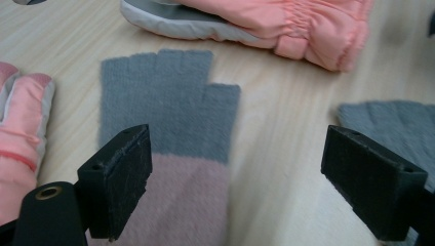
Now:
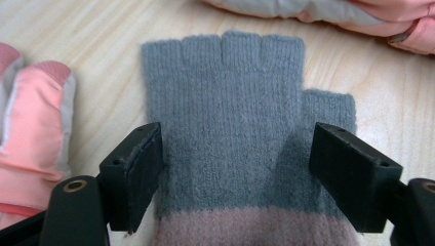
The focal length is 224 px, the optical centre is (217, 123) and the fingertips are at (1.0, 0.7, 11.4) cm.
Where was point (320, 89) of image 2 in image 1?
[218, 83]
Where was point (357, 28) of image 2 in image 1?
[248, 43]
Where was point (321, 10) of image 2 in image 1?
[221, 33]
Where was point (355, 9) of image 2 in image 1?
[241, 31]
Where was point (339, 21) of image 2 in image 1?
[235, 39]
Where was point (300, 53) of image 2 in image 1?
[207, 61]
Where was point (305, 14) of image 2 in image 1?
[215, 36]
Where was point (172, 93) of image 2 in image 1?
[118, 91]
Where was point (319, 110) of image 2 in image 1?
[214, 96]
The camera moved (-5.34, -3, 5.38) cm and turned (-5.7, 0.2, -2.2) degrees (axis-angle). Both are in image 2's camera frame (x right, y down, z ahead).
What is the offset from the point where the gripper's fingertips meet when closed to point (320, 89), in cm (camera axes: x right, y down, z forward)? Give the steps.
In image 1: (218, 83)
Lens distortion: small
Corrected for the turn = (218, 83) rotated by (5.7, -0.2, 2.2) degrees = (219, 60)
Shift in x = 219 - 320 = -101 px
Pixels from centre = 219 - 217 = 2 px
Depth = (focal length * move right - pixels from centre * move ahead) / shift = (224 * (-5.34) - 2 * 5.38) / (-101) = (-1196.16 - 10.76) / (-101) = -1206.92 / (-101) = 11.9 cm
Right of the camera = (x - centre x) * depth / focal length = (320 - 217) * 11.9 / 224 = 5.5 cm
Down from the camera = (y - centre y) * depth / focal length = (89 - 123) * 11.9 / 224 = -1.8 cm
Offset = (right, down, depth) - fingertips = (5.5, -1.8, 11.9) - (1.0, 0.7, 11.4) = (4.5, -2.5, 0.5) cm
Between the fingers? no
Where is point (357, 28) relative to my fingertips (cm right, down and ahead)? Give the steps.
In image 1: (248, 43)
Lens distortion: small
Corrected for the turn = (248, 43) rotated by (5.7, -0.2, 2.2) degrees = (252, 18)
Shift in x = 252 - 357 = -105 px
Pixels from centre = 252 - 217 = 35 px
Depth = (focal length * move right - pixels from centre * move ahead) / shift = (224 * (-5.34) - 35 * 5.38) / (-105) = (-1196.16 - 188.3) / (-105) = -1384.46 / (-105) = 13.2 cm
Right of the camera ≈ 8.4 cm
Down from the camera ≈ -5.7 cm
Offset = (right, down, depth) - fingertips = (8.4, -5.7, 13.2) - (1.0, 0.7, 11.4) = (7.4, -6.4, 1.8) cm
Between the fingers? no
